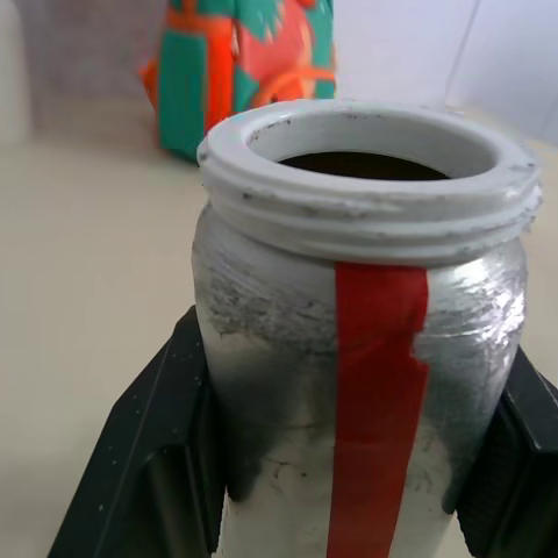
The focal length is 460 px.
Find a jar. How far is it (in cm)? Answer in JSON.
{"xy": [359, 262], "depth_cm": 5.2}
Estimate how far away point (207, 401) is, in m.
0.07
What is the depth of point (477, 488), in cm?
6.8
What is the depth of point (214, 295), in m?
0.06
